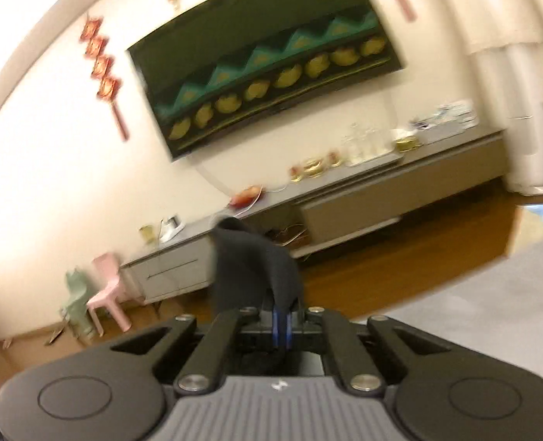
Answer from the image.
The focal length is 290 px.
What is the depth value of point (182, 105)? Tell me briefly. Roughly 1.51 m.
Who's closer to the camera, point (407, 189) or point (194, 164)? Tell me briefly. Point (407, 189), it seems.
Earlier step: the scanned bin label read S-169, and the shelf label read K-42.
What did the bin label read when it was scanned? S-169
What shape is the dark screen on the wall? Rectangular
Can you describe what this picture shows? A tilted, partly blurred view shows a room with a wall-mounted screen above a long low cabinet holding small items, two small chairs at the left, and a dark gripper along the bottom edge.
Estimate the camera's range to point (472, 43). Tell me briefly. Roughly 1.09 m from the viewpoint.
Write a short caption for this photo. A tilted view of a living room with a robot gripper in the foreground.
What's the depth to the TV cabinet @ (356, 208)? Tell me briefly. The TV cabinet @ (356, 208) sits about 1.36 m away.
